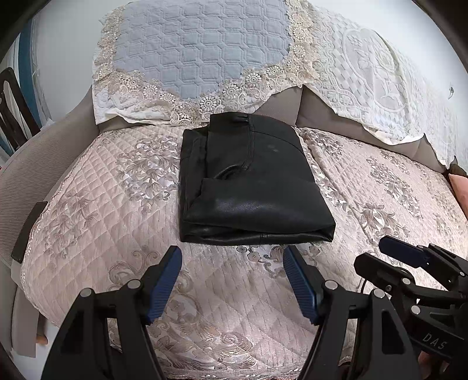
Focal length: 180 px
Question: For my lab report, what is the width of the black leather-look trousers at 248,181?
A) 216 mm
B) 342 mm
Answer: A

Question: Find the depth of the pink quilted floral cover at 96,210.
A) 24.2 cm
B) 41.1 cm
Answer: A

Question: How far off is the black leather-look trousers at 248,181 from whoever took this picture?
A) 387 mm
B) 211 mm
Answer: B

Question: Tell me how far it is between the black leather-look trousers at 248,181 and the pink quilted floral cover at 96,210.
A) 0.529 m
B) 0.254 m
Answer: B

